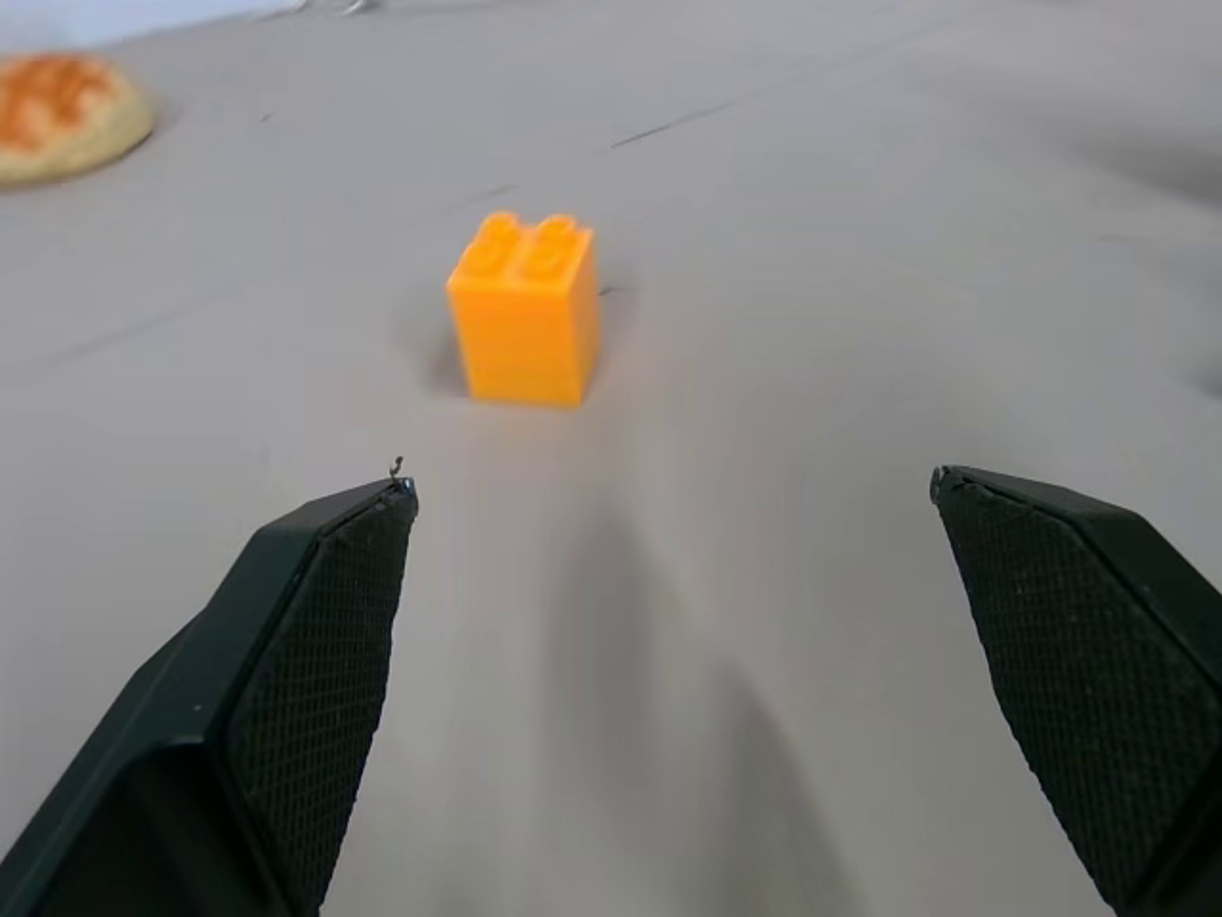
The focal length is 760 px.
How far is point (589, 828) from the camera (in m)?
0.127
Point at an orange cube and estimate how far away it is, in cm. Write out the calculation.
Position in the image: (526, 312)
Endpoints: (524, 222), (524, 404)
Span in pixels = 404 - 222 = 182 px
Real span ≈ 4.9 cm
Depth = focal length · real span / span in pixels = 760 · 4.9 / 182 = 20.5 cm
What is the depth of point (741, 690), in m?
0.145
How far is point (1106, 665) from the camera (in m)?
0.068
